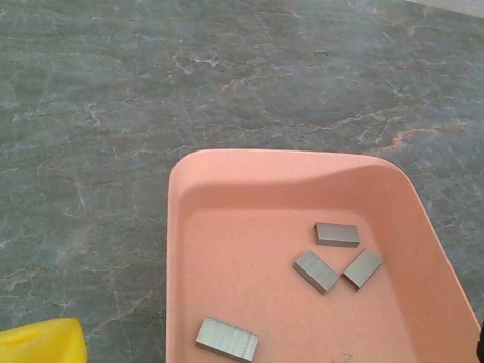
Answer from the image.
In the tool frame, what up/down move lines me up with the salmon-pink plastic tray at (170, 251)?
down: 2.8 centimeters
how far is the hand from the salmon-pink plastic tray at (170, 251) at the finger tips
~9.5 centimeters
